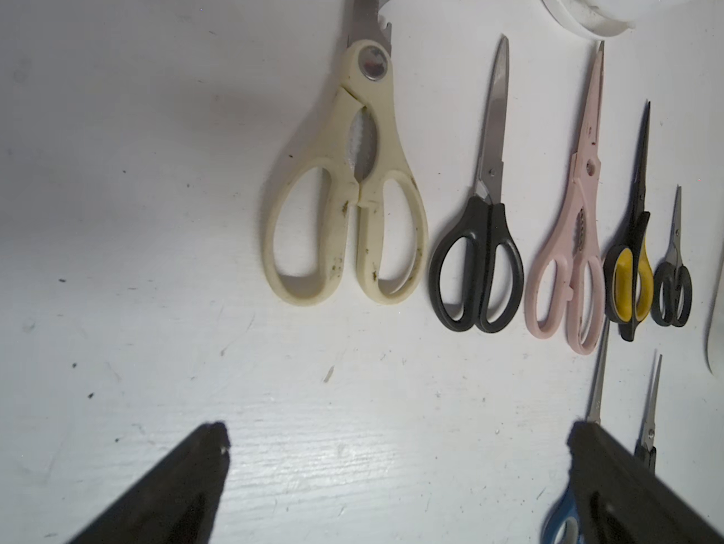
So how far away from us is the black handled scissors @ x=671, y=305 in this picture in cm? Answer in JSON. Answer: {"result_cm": 32.8}
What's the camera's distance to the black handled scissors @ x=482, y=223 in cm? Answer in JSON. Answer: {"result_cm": 22.0}
